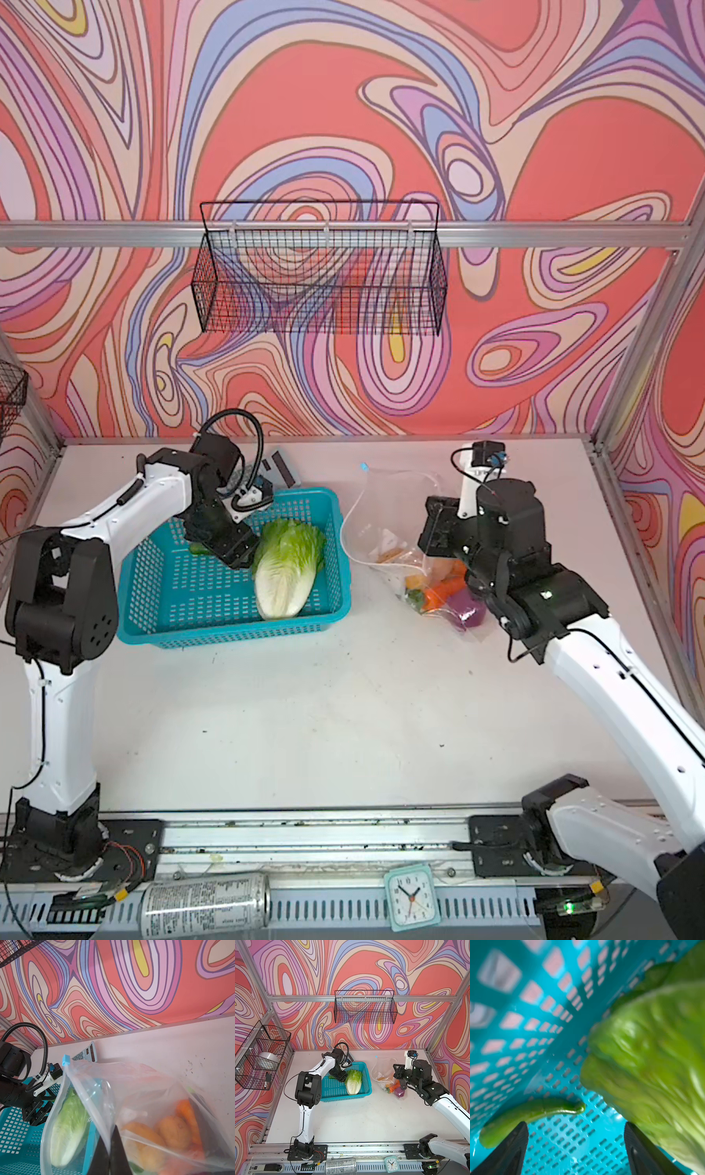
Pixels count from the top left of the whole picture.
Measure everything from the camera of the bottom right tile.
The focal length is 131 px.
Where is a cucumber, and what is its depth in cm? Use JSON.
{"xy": [529, 1117], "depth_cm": 12.9}
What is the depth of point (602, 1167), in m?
0.160
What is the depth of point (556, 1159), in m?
0.156
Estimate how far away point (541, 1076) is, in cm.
12.6
